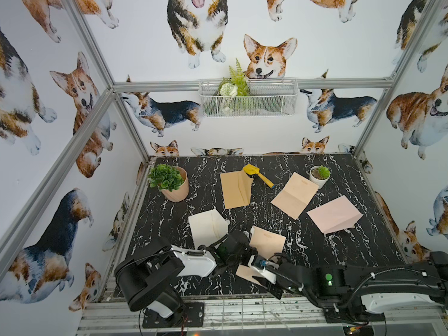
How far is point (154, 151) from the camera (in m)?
1.25
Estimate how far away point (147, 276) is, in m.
0.46
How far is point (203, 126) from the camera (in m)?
1.13
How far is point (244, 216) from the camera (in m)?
1.00
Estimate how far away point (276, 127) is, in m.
1.14
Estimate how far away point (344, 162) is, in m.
1.22
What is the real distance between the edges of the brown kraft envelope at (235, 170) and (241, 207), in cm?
21.2
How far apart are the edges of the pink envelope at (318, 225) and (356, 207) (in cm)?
21.3
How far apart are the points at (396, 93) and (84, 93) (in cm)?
124.5
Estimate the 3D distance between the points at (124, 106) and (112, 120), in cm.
10.0
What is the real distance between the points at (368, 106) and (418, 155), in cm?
33.3
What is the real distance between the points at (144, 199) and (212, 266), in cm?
60.2
